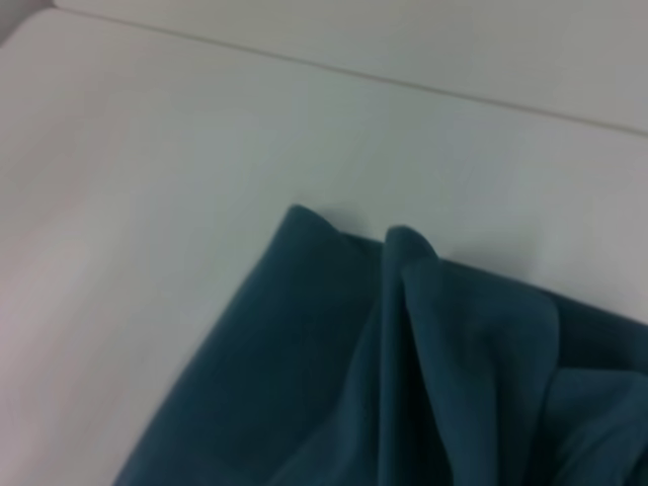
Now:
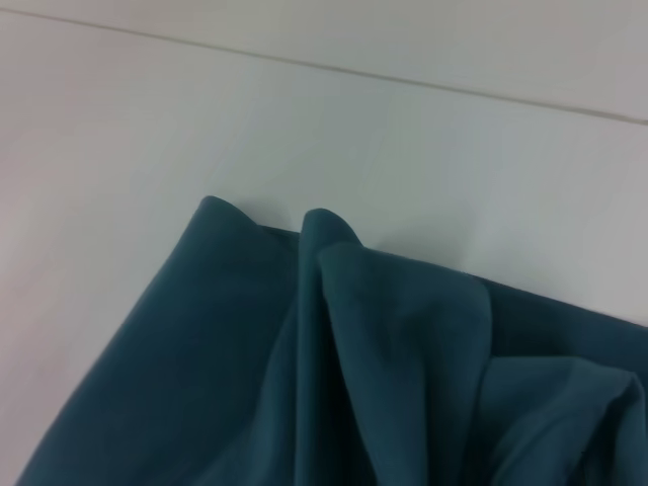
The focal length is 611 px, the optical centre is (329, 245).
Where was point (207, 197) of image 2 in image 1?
[293, 206]
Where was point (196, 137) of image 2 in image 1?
[281, 144]
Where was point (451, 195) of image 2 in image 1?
[521, 209]
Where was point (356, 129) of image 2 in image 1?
[431, 141]
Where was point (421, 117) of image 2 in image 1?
[494, 132]
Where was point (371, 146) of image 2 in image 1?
[445, 158]
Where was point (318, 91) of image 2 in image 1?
[395, 103]
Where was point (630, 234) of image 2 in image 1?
out of view
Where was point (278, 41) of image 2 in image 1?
[358, 53]
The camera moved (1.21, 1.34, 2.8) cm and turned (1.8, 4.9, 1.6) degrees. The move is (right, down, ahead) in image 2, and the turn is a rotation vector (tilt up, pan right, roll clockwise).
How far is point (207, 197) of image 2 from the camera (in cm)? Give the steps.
Same point in image 1: (293, 206)
Lens distortion: small
With the camera's turn undone = (293, 206) rotated by (-1.8, -4.9, -1.6) degrees = (239, 227)
Shift in x = 239 - 207 = 32 px
Pixels from centre = 239 - 329 = -90 px
Depth = (focal length · move right - pixels from centre · move ahead) / shift = (611 · 1.21 - (-90) · 2.8) / 32 = (739.31 - (-252)) / 32 = 991.31 / 32 = 31.0 cm
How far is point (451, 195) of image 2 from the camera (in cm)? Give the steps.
Same point in image 1: (521, 209)
Lens distortion: small
With the camera's turn undone = (521, 209) rotated by (-1.8, -4.9, -1.6) degrees = (464, 224)
Shift in y = 224 - 195 = 29 px
Pixels from centre = 224 - 245 = -21 px
Depth = (focal length · move down - pixels from centre · move ahead) / shift = (611 · 1.34 - (-21) · 2.8) / 29 = (818.74 - (-58.8)) / 29 = 877.54 / 29 = 30.3 cm
